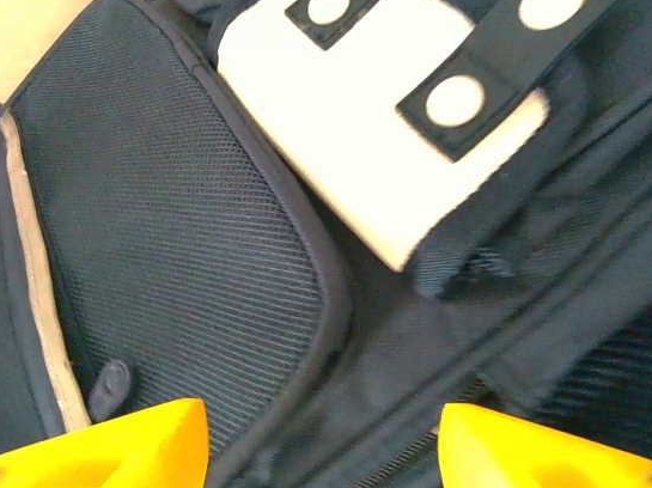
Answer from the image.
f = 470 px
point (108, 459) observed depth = 6.9 centimetres
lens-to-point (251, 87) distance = 16.0 centimetres
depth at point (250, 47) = 16.4 centimetres
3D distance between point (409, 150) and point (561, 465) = 8.4 centimetres
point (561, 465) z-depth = 6.8 centimetres
